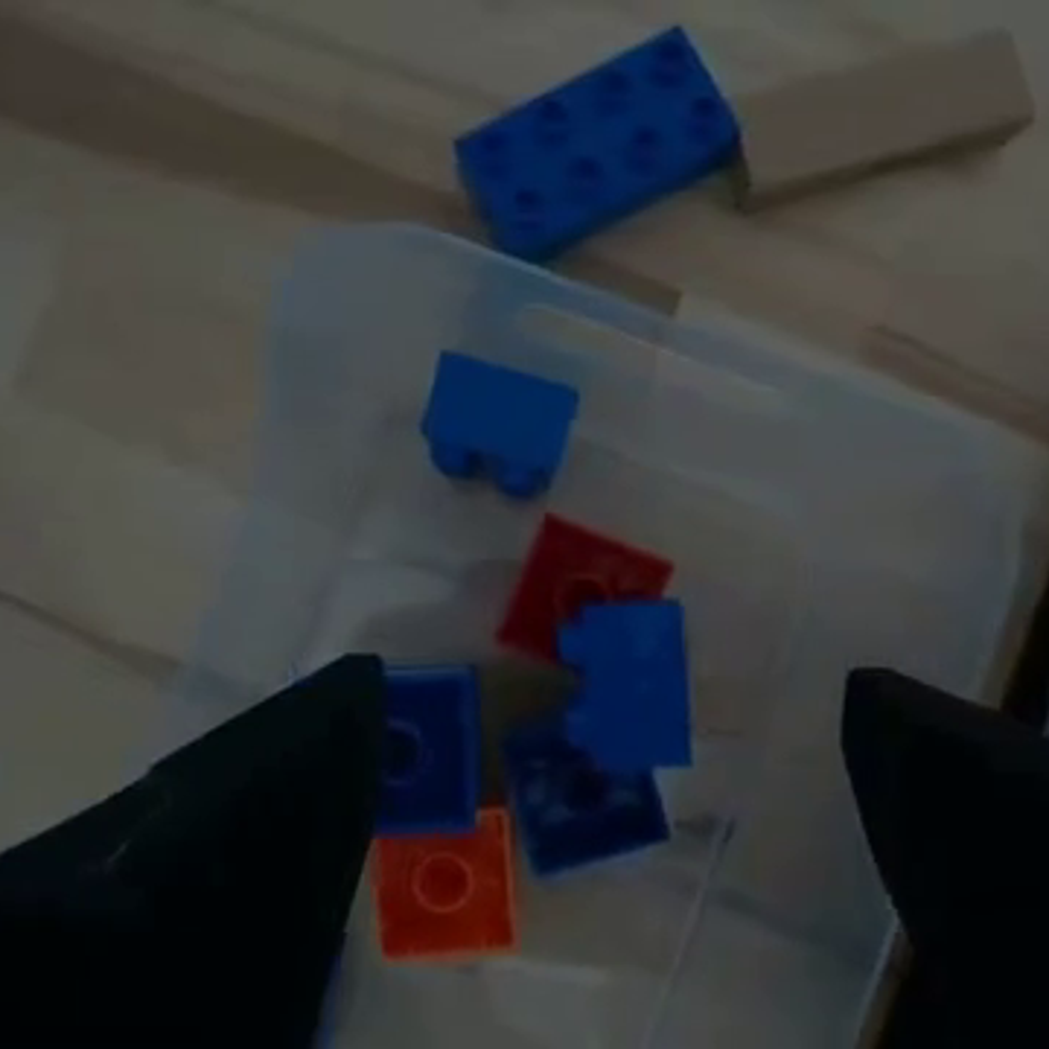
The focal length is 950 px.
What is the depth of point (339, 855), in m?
0.09
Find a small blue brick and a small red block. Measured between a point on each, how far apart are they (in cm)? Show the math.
Small blue brick: at (627, 132), depth ≈ 22.8 cm
Small red block: at (441, 872), depth ≈ 21.5 cm
Gap across the image ≈ 18.0 cm
Depth gap = 22.8 - 21.5 = 1.3 cm
Distance = √(gap across the image² + depth gap²) = √(18.0² + 1.3²) = 18.0 cm
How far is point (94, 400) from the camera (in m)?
0.24
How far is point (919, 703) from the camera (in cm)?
9.2
